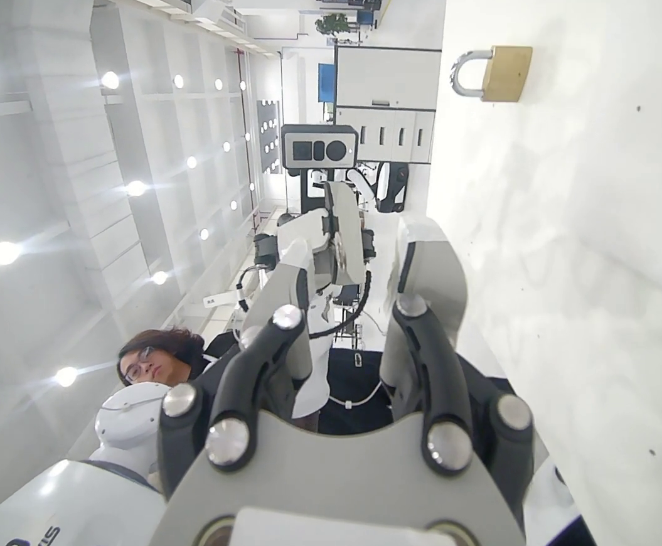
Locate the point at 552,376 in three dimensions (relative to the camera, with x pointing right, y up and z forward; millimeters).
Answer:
(162, -76, 222)

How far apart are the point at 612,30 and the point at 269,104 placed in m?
6.679

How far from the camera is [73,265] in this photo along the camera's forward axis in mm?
3384

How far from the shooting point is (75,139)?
9.806ft

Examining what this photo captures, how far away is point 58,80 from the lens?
2.655 meters

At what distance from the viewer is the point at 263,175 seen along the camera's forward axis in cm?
635.0

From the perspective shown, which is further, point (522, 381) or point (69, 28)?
point (69, 28)

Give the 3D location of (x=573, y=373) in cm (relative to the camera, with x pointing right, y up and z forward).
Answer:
(16.1, -6.7, 19.9)

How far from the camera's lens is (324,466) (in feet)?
0.192

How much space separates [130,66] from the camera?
3.407m

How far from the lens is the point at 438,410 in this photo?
0.212ft

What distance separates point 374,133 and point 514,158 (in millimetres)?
2243

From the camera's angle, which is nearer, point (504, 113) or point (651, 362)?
point (651, 362)

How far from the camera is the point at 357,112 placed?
7.054ft

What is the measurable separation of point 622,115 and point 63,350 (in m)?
4.758

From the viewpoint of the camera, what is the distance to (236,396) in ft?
0.224

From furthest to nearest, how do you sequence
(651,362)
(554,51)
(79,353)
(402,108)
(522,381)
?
(79,353) → (402,108) → (522,381) → (554,51) → (651,362)

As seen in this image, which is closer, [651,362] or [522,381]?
[651,362]

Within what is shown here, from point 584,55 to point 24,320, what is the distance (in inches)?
173.54

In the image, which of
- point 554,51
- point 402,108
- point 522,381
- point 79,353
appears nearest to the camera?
point 554,51

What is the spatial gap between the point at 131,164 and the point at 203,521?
4.899m

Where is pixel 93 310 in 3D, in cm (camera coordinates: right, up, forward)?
(-307.2, -50.0, 377.1)

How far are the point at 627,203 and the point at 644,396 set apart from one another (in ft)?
0.325
